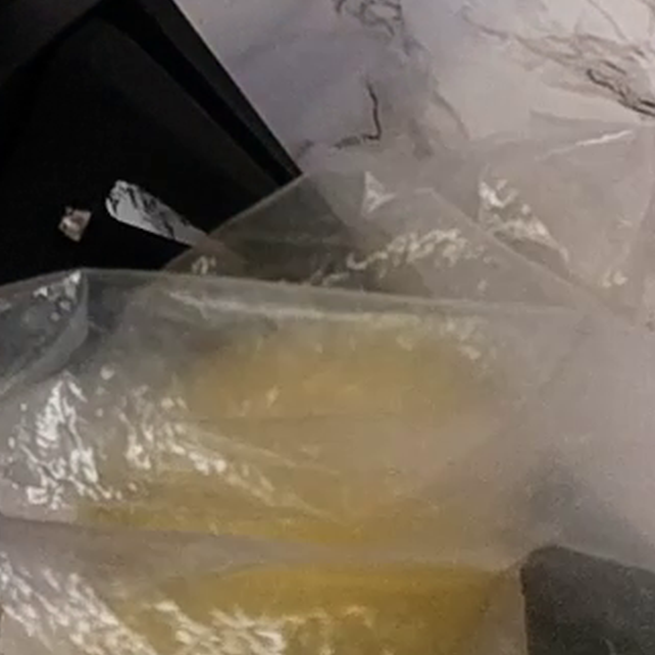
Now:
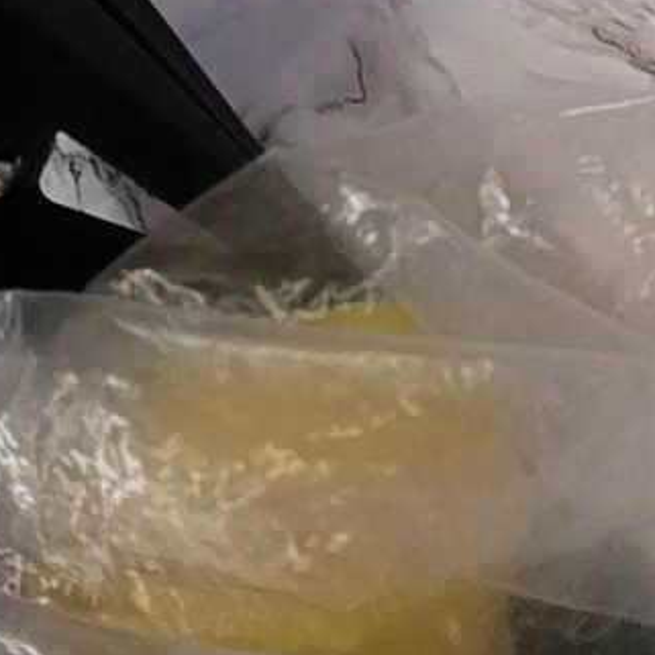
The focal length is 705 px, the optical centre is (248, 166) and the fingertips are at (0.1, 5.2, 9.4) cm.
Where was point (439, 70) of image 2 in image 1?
[447, 109]
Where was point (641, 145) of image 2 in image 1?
[628, 178]
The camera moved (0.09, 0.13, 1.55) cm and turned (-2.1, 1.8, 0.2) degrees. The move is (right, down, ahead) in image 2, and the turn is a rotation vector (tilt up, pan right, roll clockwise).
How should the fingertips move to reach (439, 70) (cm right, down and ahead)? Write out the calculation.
In image 1: (447, 109)
Lens distortion: small
Corrected for the turn = (447, 109) rotated by (2.1, -1.8, -0.2) degrees = (424, 83)
Disparity in x = 424 - 439 = -15 px
Pixels from centre = 424 - 248 = 176 px
Depth = (focal length * move right - pixels from centre * move ahead) / disparity = (705 * 0.09 - 176 * 1.55) / (-15) = (63.45 - 272.8) / (-15) = -209.35 / (-15) = 14.0 cm
Right of the camera = (x - centre x) * depth / focal length = (439 - 248) * 14.0 / 705 = 3.8 cm
Down from the camera = (y - centre y) * depth / focal length = (70 - 166) * 14.0 / 705 = -1.9 cm
Offset = (right, down, depth) - fingertips = (3.8, -1.9, 14.0) - (0.1, 5.2, 9.4) = (3.7, -7.1, 4.6) cm
Between the fingers? no
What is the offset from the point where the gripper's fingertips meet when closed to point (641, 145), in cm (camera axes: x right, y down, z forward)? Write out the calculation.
In image 1: (628, 178)
Lens distortion: noticeable, but triangulation still works here
Corrected for the turn = (628, 178) rotated by (2.1, -1.8, -0.2) degrees = (600, 151)
Disparity in x = 600 - 641 = -41 px
Pixels from centre = 600 - 248 = 352 px
Depth = (focal length * move right - pixels from centre * move ahead) / disparity = (705 * 0.09 - 352 * 1.55) / (-41) = (63.45 - 545.6) / (-41) = -482.15 / (-41) = 11.8 cm
Right of the camera ≈ 7.4 cm
Down from the camera ≈ -0.4 cm
Offset = (right, down, depth) - fingertips = (7.4, -0.4, 11.8) - (0.1, 5.2, 9.4) = (7.3, -5.6, 2.4) cm
Between the fingers? no
